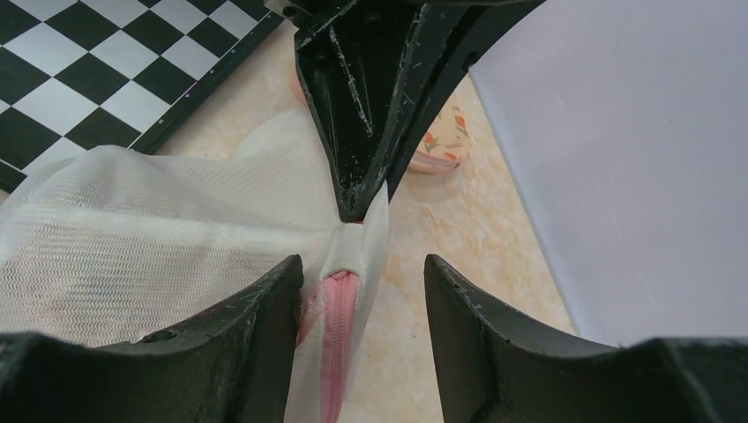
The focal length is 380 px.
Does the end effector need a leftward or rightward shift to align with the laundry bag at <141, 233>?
Should be left.
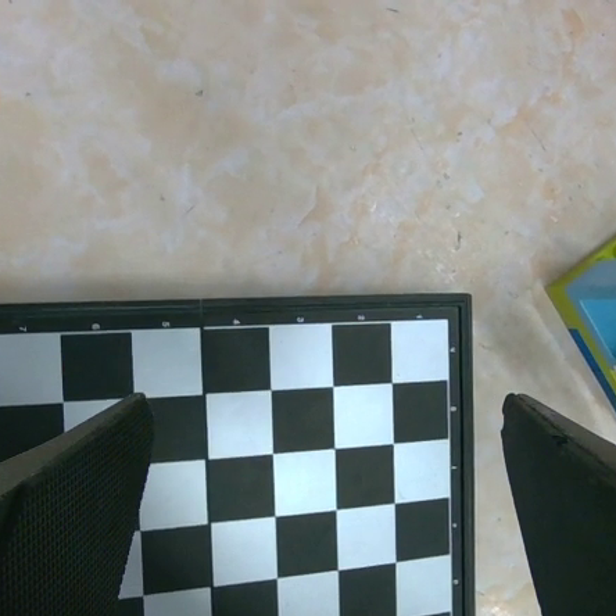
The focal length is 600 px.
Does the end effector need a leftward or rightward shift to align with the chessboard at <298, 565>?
Should be left.
